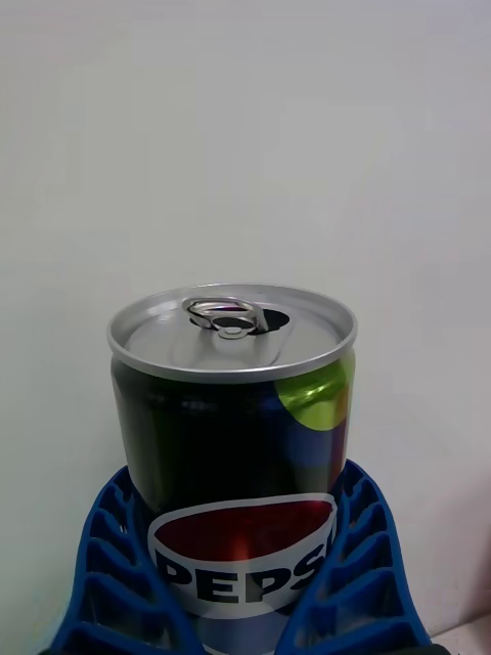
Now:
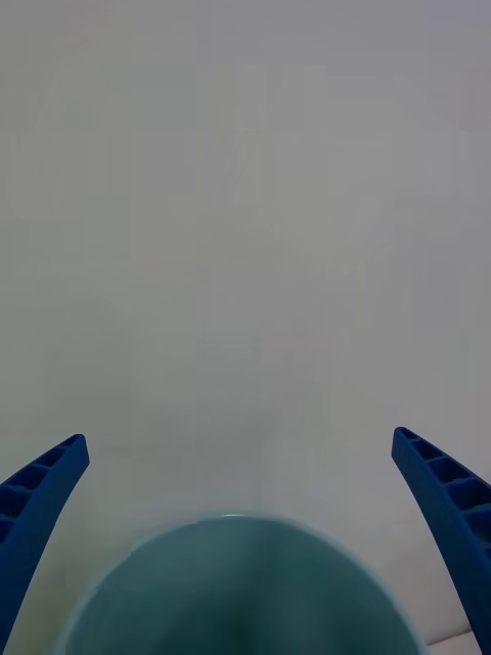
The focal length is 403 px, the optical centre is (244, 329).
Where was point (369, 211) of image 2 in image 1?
[347, 205]
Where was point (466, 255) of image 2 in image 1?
[452, 250]
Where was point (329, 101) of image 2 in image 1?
[300, 83]
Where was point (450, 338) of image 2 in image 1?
[435, 338]
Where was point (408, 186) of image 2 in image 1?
[389, 177]
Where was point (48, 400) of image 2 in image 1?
out of view
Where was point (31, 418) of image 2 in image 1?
out of view
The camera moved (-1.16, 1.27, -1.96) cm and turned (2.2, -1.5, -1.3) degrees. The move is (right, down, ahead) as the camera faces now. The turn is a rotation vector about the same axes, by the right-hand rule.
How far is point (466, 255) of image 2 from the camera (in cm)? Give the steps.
In image 1: (452, 250)
Lens distortion: small
With the camera's turn undone = (452, 250) rotated by (-2.2, 1.5, 1.3) degrees = (466, 270)
Parallax in y = 270 - 255 = 15 px
Pixels from centre = 270 - 329 = -59 px
Depth = (focal length * move down - pixels from centre * move ahead) / parallax = (403 * 1.27 - (-59) * (-1.96)) / 15 = (511.81 - 115.64) / 15 = 396.17 / 15 = 26.4 cm
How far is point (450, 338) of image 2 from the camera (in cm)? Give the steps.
In image 1: (435, 338)
Lens distortion: small
With the camera's turn undone = (435, 338) rotated by (-2.2, 1.5, 1.3) degrees = (448, 358)
Parallax in y = 358 - 338 = 20 px
Pixels from centre = 358 - 329 = 29 px
Depth = (focal length * move down - pixels from centre * move ahead) / parallax = (403 * 1.27 - 29 * (-1.96)) / 20 = (511.81 - (-56.84)) / 20 = 568.65 / 20 = 28.4 cm
